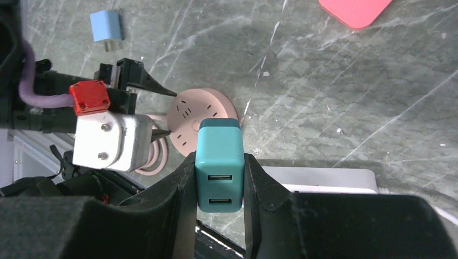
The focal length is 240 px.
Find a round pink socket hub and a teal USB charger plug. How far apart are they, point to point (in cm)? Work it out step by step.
Round pink socket hub: pixel (197, 104), depth ≈ 31.3 cm
Teal USB charger plug: pixel (220, 156), depth ≈ 12.1 cm
Offset across the image ≈ 6.1 cm
Depth offset = 31.3 - 12.1 = 19.2 cm
Distance = √(offset across the image² + depth offset²) = √(6.1² + 19.2²) = 20.1 cm
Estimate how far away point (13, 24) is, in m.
0.160
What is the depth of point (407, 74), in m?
0.240
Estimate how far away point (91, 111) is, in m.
0.163
